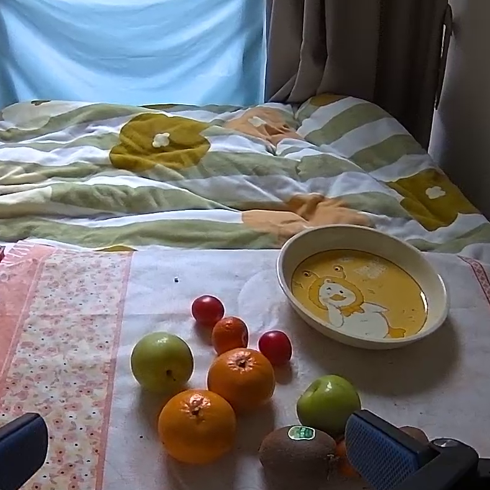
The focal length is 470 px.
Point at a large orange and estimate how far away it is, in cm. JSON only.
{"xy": [197, 422], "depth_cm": 34.2}
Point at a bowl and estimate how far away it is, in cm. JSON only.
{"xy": [363, 287], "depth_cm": 51.4}
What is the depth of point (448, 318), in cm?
48.4
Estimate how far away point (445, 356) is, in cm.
44.4
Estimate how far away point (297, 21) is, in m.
1.182
